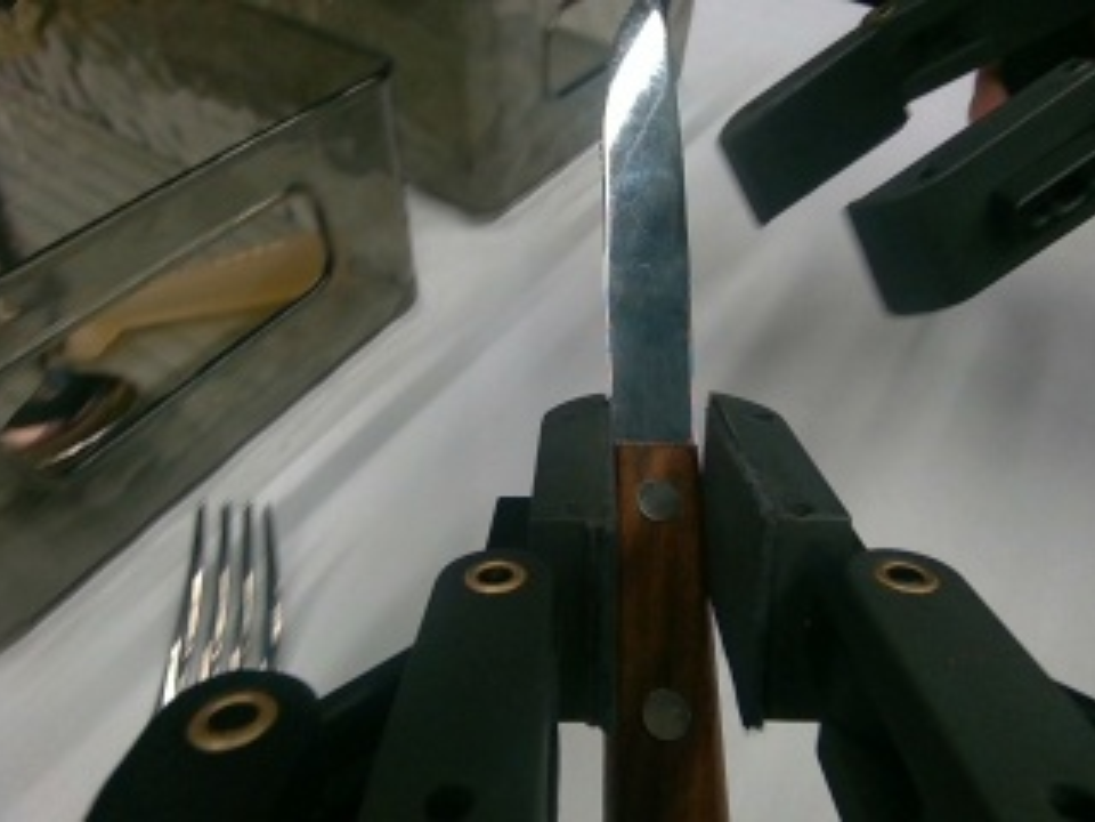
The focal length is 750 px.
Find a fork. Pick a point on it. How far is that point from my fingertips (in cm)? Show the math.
Where the fingertips would meet: pixel (651, 460), depth ≈ 11.4 cm
Fork: pixel (227, 625), depth ≈ 17.1 cm
Ahead = object depth - fingertip depth = 17.1 - 11.4 = 5.7 cm
Right of the fingertips ≈ -9.3 cm
Down from the fingertips ≈ 4.2 cm
Distance = √(ahead² + right² + down²) = √(5.7² + (-9.3)² + 4.2²) = 11.7 cm
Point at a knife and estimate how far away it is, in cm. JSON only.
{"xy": [665, 762], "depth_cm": 8.0}
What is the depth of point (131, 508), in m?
0.176
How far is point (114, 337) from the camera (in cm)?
15.7
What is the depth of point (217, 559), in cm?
18.0
